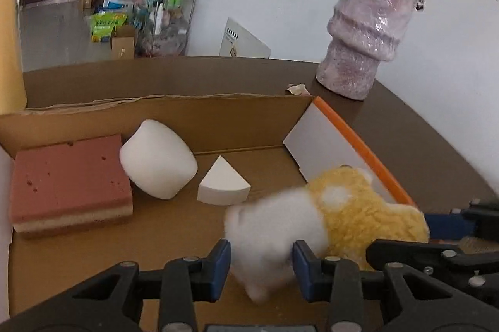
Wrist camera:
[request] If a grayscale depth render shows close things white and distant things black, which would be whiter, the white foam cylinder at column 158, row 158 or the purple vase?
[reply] The white foam cylinder
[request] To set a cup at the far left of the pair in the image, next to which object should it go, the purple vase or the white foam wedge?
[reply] The white foam wedge
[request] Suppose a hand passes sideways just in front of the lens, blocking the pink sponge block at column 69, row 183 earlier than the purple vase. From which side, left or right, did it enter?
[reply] Left
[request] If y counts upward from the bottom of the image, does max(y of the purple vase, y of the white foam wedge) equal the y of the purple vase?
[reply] Yes
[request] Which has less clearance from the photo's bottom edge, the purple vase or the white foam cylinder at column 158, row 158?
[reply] The white foam cylinder
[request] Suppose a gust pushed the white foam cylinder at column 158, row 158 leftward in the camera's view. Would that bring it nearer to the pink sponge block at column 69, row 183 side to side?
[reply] Yes
